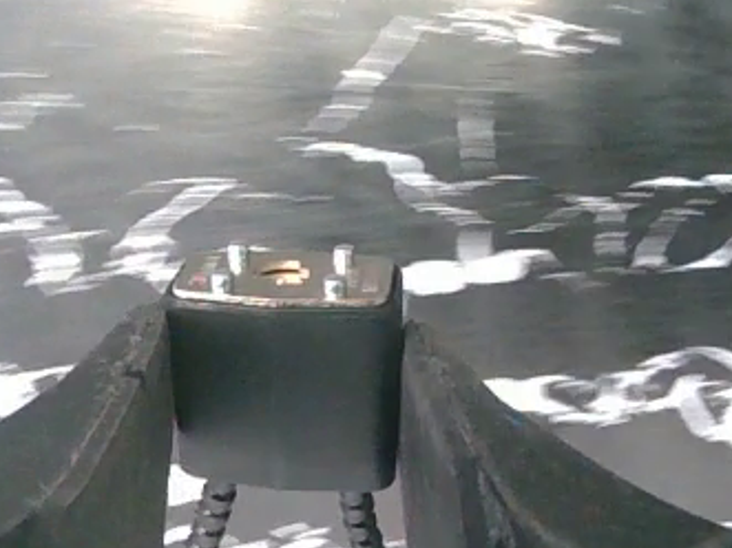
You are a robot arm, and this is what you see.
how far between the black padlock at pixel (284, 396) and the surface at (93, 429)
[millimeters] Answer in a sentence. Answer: The direct distance between the black padlock at pixel (284, 396) and the surface at (93, 429) works out to 42 mm.
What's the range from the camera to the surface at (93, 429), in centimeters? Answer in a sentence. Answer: Along the camera's viewing axis, the surface at (93, 429) is 9.4 cm out.
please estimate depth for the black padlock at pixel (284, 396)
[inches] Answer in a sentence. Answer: The camera sees the black padlock at pixel (284, 396) at a depth of 5.3 in.
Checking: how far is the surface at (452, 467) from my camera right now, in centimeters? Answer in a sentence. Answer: The estimated depth of the surface at (452, 467) from the camera is 9.0 cm.
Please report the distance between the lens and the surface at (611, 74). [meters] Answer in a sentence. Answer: The estimated depth of the surface at (611, 74) from the camera is 0.209 m.
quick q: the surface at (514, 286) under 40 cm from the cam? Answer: Yes
